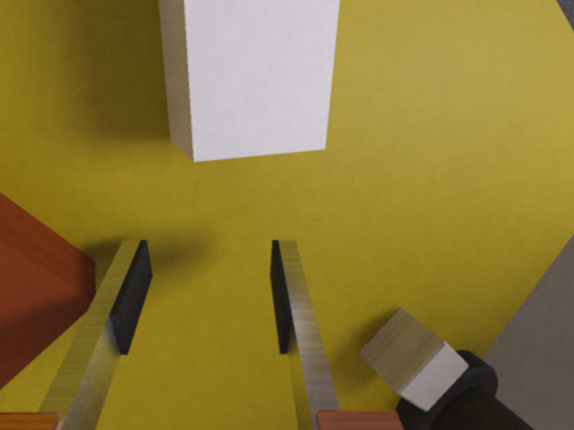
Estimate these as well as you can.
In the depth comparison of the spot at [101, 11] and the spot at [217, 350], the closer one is the spot at [101, 11].
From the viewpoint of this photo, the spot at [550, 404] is 15.5 inches away.
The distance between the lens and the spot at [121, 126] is 4.3 inches.
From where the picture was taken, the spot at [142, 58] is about 4.1 inches away.
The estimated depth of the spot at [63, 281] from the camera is 3.6 inches.
